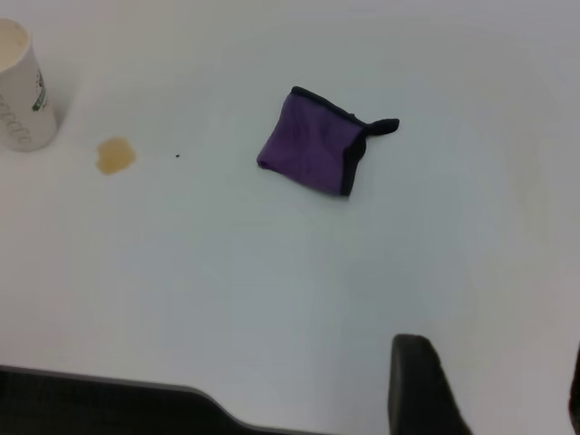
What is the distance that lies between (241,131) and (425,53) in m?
0.252

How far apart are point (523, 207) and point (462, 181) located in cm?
6.5

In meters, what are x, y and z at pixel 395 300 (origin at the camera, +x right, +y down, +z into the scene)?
(0.103, 0.073, 0.516)

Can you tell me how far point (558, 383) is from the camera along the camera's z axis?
0.479 meters

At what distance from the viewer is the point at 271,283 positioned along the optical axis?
523mm

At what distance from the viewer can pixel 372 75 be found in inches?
25.99

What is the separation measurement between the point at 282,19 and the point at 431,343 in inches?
17.48

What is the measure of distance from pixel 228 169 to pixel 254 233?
8.4 cm

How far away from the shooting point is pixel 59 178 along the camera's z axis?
0.580 meters

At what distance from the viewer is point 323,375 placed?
48.0 centimetres

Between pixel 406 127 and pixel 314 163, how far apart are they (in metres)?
0.121

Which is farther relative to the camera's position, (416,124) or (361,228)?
(416,124)

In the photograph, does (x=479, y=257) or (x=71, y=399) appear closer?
(x=71, y=399)

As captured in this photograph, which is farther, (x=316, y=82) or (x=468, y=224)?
(x=316, y=82)

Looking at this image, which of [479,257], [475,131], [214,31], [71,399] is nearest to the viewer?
[71,399]

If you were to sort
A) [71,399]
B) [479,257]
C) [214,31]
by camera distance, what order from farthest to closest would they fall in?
1. [214,31]
2. [479,257]
3. [71,399]

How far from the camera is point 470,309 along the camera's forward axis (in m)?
0.512

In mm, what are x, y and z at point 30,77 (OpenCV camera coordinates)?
(-243, -138, 531)

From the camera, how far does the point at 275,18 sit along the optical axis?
708 millimetres

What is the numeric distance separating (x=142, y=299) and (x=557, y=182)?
44.0cm

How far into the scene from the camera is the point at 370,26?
27.65 inches

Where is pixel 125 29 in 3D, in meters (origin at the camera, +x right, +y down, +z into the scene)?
(-0.199, -0.241, 0.693)

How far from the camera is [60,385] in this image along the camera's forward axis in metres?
0.472
